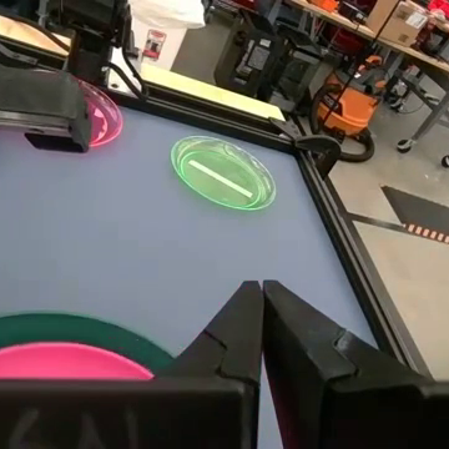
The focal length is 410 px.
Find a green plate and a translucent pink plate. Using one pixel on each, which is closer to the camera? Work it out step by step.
Green plate: at (220, 170), depth ≈ 57.1 cm
Translucent pink plate: at (36, 361), depth ≈ 26.1 cm
Compare the depths: 26.1 < 57.1
Closer to the camera: translucent pink plate
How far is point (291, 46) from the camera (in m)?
2.570
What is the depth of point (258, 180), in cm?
58.4
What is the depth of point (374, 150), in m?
3.078
